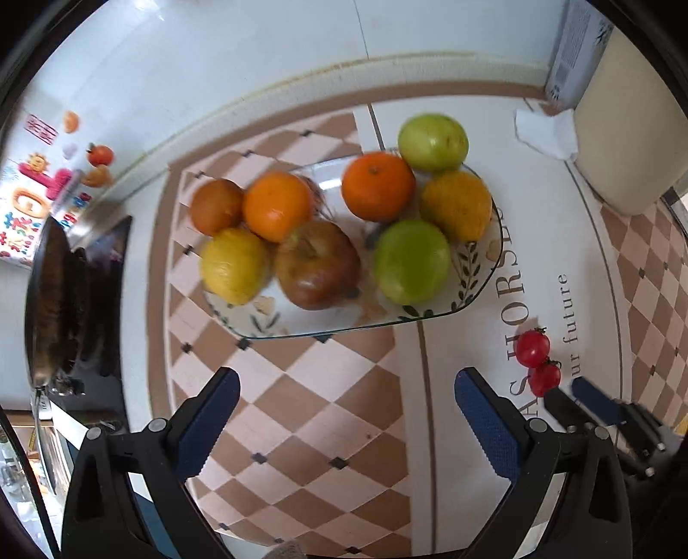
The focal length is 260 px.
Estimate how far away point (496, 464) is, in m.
0.06
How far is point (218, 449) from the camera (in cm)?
22.7
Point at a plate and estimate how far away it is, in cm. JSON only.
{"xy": [271, 315], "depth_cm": 22.8}
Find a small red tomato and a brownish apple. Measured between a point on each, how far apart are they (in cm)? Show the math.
Small red tomato: at (531, 348), depth ≈ 16.7 cm
Brownish apple: at (316, 261), depth ≈ 17.4 cm
Difference in the image plane ≈ 17.8 cm
Depth difference = 17.4 - 16.7 = 0.7 cm
Straight-line distance = √(difference in the image plane² + depth difference²) = √(17.8² + 0.7²) = 17.8 cm
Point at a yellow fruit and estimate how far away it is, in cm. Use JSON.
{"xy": [455, 201], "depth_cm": 16.3}
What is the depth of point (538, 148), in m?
0.21
